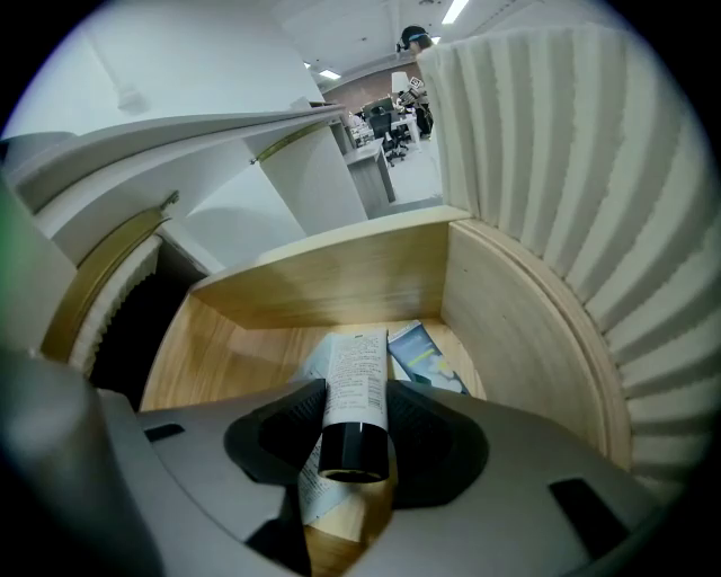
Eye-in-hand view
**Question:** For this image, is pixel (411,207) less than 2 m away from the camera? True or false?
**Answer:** True.

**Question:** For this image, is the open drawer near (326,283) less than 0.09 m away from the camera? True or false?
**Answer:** False.

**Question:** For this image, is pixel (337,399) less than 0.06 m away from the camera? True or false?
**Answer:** False.

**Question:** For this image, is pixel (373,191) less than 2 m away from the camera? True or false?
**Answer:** True.

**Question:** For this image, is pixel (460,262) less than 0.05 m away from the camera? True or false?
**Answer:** False.

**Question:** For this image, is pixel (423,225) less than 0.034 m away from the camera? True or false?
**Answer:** False.

